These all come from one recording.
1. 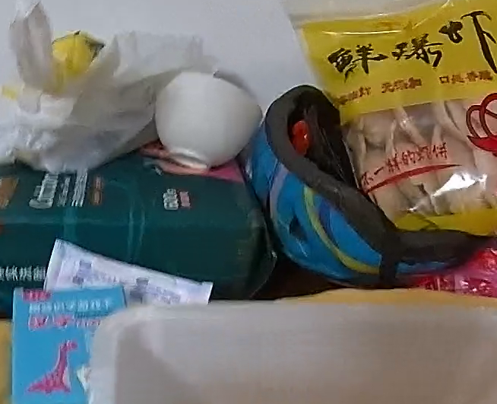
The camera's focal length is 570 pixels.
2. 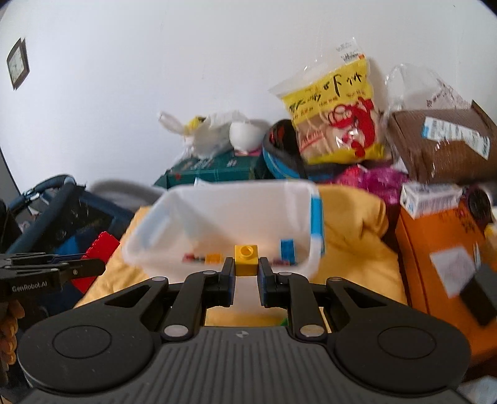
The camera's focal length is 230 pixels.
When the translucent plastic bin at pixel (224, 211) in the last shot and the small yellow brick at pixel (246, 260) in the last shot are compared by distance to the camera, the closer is the small yellow brick.
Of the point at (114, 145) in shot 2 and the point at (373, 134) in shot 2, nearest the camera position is the point at (373, 134) in shot 2.
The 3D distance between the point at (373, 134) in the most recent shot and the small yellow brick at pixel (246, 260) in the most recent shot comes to 43.2 cm.
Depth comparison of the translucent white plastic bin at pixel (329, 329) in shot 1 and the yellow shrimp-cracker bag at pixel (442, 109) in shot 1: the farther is the yellow shrimp-cracker bag.
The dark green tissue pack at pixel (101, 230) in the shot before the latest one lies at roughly 44.2 cm from the camera.
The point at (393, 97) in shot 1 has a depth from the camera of 52.4 cm.
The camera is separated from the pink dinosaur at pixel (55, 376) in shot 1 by 32.6 cm.
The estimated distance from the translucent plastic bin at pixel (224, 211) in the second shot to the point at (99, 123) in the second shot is 80.3 cm.
